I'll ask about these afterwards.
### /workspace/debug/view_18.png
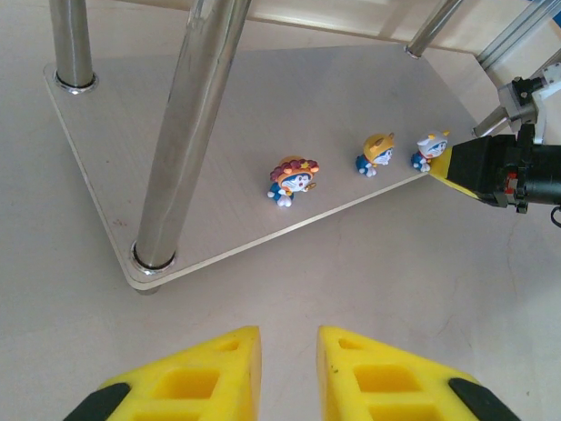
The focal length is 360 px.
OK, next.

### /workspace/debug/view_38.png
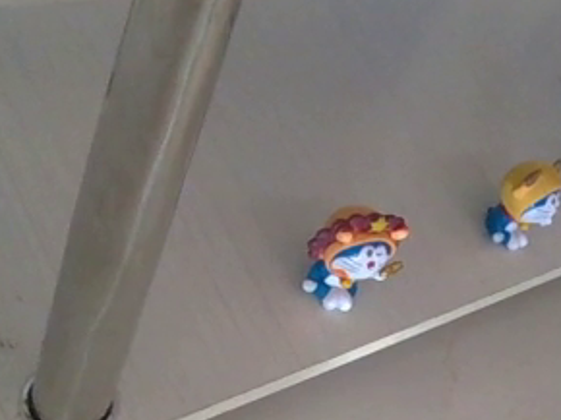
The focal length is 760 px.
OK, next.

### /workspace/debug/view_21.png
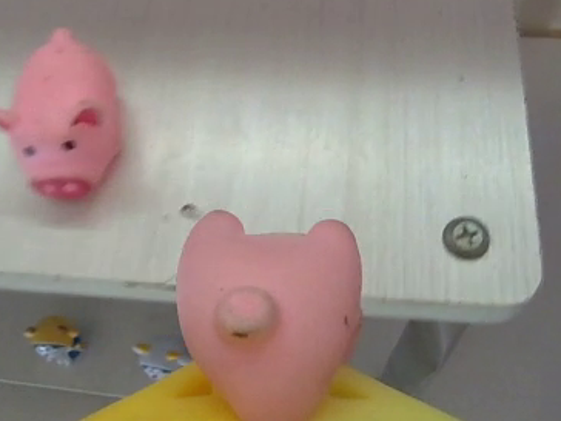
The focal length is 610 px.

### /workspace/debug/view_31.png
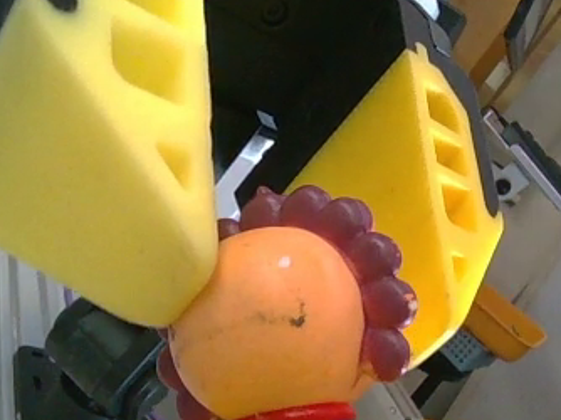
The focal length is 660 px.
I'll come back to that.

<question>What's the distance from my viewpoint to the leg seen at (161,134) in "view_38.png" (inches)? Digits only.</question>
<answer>5.6</answer>
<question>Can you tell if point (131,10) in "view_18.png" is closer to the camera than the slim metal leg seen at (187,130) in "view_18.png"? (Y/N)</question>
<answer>N</answer>
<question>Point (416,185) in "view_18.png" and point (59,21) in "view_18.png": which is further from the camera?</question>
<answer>point (416,185) in "view_18.png"</answer>
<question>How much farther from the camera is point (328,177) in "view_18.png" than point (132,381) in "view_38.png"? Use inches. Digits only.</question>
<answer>3.1</answer>
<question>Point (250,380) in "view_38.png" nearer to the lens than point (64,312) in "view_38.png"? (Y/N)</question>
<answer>N</answer>
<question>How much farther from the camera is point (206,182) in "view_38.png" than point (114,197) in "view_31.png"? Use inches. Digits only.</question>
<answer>9.8</answer>
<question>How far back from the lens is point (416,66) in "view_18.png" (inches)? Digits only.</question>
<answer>20.3</answer>
